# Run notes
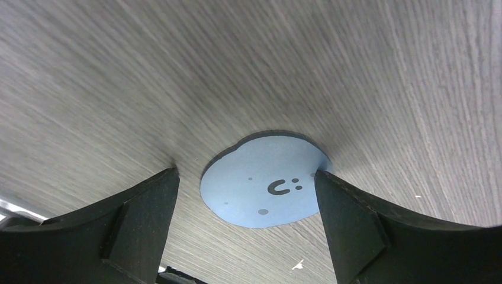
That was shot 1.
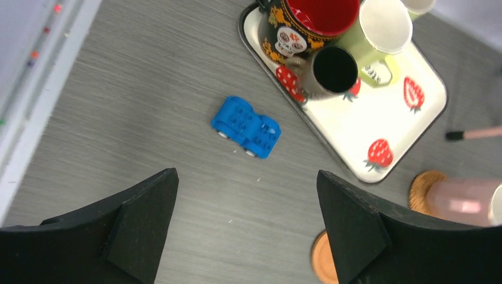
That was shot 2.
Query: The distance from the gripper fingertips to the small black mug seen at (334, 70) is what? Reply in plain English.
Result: Measured at the fingertips, my distance to the small black mug seen at (334, 70) is 10.7 inches.
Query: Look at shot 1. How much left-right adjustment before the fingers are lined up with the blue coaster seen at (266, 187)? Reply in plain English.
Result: The horizontal offset in the image from the tool tip to the blue coaster seen at (266, 187) is 0.5 inches to the right.
